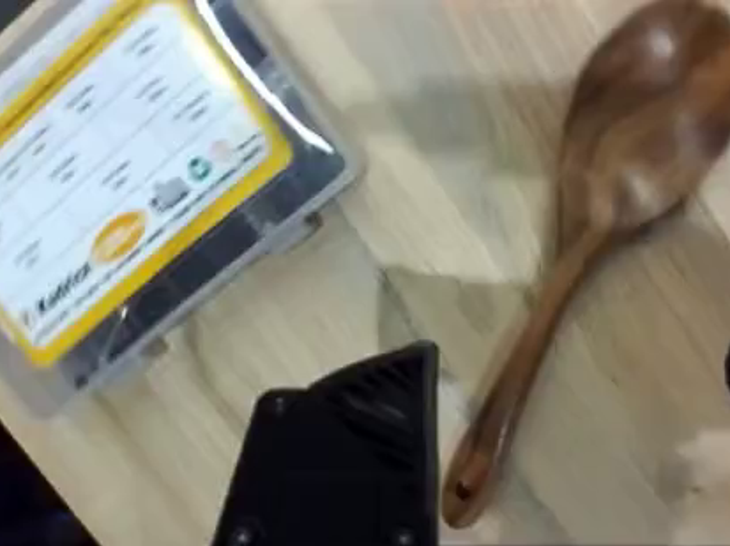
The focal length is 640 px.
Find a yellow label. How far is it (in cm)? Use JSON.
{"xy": [91, 177], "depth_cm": 28.3}
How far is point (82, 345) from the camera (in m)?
0.299
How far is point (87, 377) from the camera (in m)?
0.302
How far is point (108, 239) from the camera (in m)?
0.287
